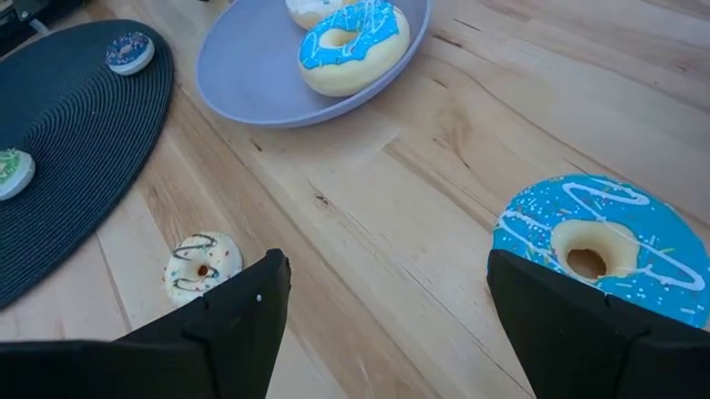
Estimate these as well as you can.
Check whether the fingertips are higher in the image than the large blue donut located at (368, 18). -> No.
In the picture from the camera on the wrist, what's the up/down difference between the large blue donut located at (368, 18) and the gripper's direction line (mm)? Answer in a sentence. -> I'd say 88 mm up.
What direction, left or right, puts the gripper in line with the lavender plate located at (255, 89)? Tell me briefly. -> Going by the photo, left.
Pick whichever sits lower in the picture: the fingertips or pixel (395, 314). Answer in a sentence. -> Pixel (395, 314) is lower in the picture.
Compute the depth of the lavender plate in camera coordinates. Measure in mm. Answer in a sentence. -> It's about 295 mm away.
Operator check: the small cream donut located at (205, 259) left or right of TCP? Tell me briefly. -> left
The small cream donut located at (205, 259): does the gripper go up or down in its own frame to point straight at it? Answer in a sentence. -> Go down.
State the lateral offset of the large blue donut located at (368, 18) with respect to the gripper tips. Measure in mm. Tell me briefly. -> About 2 mm to the left.
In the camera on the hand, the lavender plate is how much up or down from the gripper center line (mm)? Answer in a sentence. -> I'd say 40 mm up.
